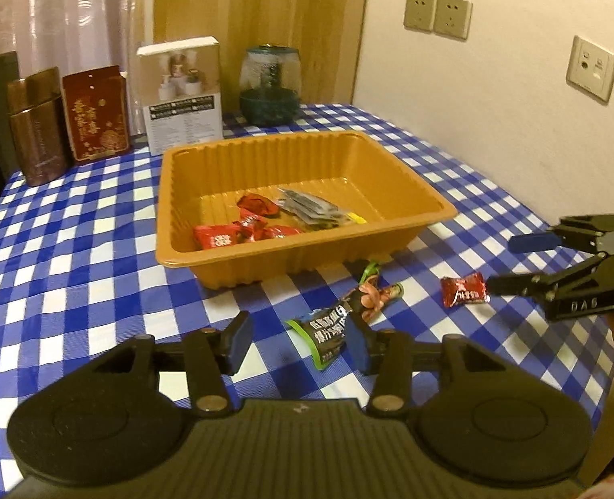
**Question:** what is distance of the red box seen at column 97, row 110 to the camera
(a) 1590 millimeters
(b) 3306 millimeters
(c) 765 millimeters
(d) 368 millimeters
**Answer:** d

**Question:** Compute the depth of the point at column 95, row 54 in camera coordinates.
(a) 378 millimeters
(b) 568 millimeters
(c) 854 millimeters
(d) 1283 millimeters
**Answer:** c

**Question:** In this image, is the red candy seen at column 465, row 289 over 100 millimeters away from the camera?
(a) Yes
(b) No
**Answer:** a

